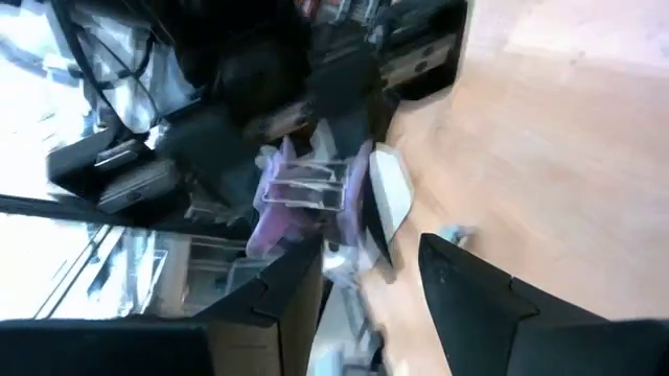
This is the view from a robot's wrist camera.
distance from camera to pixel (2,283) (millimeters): 2348
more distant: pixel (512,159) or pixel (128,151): pixel (512,159)
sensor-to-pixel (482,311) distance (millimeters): 68
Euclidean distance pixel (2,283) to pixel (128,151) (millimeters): 3215
